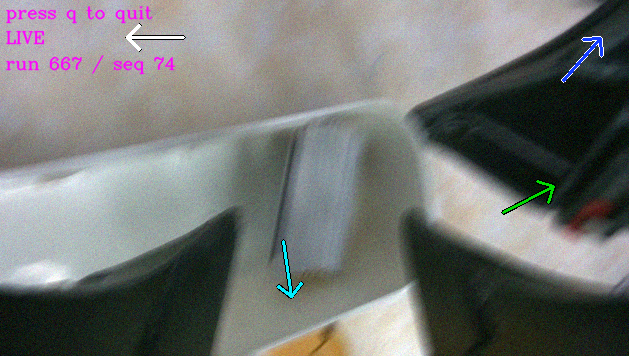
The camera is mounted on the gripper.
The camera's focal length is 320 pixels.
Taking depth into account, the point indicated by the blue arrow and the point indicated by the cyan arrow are 176 mm apart.
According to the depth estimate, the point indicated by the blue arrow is 104 mm from the camera.
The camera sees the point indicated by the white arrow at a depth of 182 mm.
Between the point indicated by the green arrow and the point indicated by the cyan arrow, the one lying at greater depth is the point indicated by the cyan arrow.
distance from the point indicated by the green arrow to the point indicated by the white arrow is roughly 232 mm
